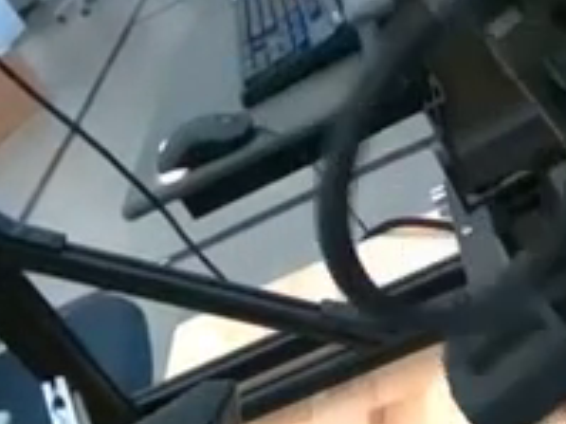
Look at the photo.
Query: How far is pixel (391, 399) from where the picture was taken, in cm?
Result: 66.8 centimeters.
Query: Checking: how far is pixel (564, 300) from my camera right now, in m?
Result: 0.219 meters.
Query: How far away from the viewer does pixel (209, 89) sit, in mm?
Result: 1166 millimeters.
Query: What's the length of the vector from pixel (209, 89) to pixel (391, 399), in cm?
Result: 59.9 centimeters.
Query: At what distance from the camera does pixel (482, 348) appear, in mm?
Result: 223 millimeters.
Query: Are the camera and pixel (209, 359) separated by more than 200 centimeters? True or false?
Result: False.
